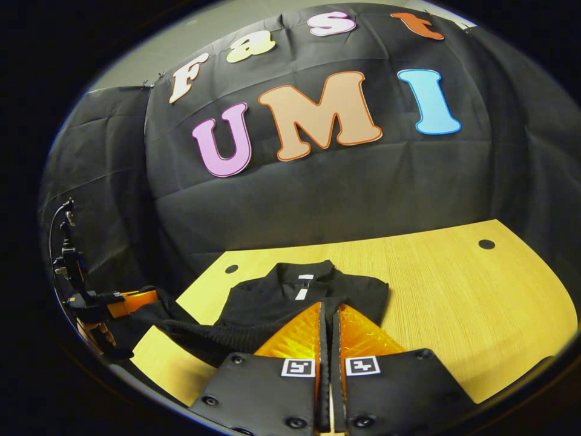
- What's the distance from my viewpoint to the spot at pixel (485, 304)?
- 21.4 cm
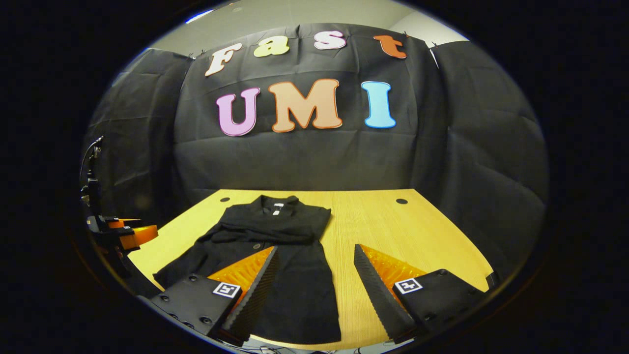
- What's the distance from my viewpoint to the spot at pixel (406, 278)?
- 7.7 cm
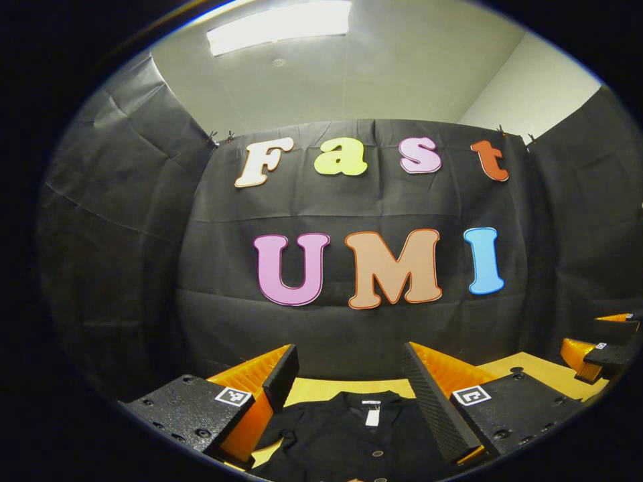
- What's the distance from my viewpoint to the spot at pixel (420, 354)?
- 10.8 cm
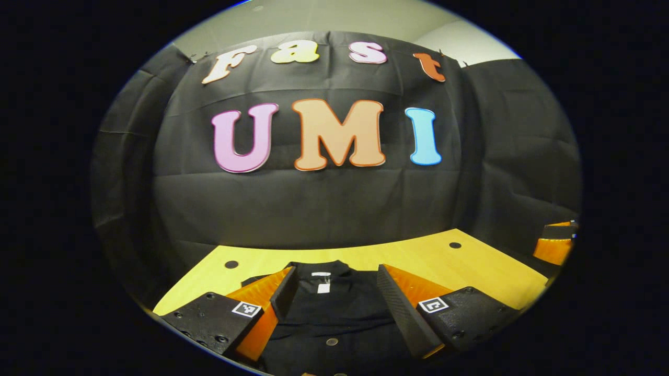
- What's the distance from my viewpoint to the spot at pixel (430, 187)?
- 57.9 cm
